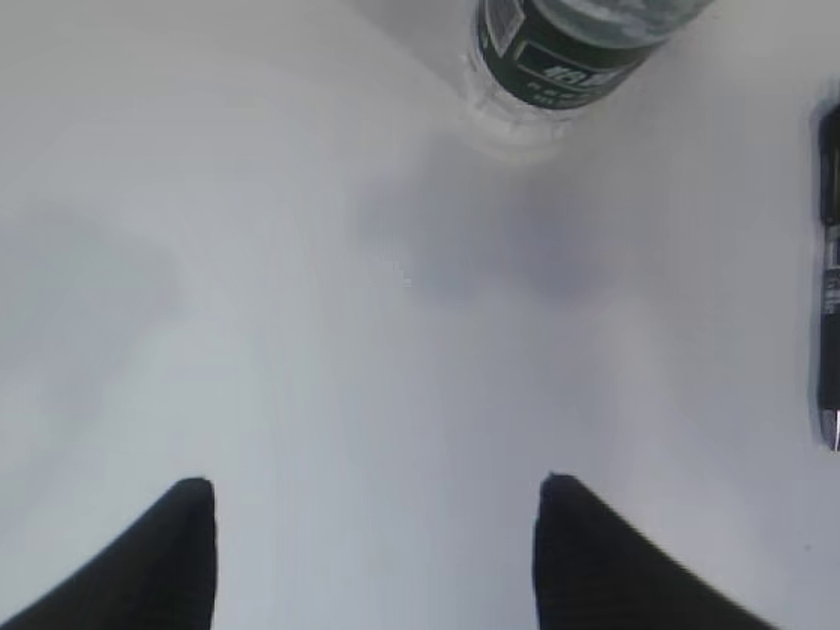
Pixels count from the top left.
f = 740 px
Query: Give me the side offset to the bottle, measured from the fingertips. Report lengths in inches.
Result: right 2.0
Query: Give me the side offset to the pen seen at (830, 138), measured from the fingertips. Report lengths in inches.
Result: right 6.9
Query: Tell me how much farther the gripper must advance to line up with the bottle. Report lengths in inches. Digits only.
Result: 5.2
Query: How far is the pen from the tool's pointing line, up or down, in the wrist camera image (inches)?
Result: up 1.6
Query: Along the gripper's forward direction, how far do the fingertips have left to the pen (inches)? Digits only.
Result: 7.5
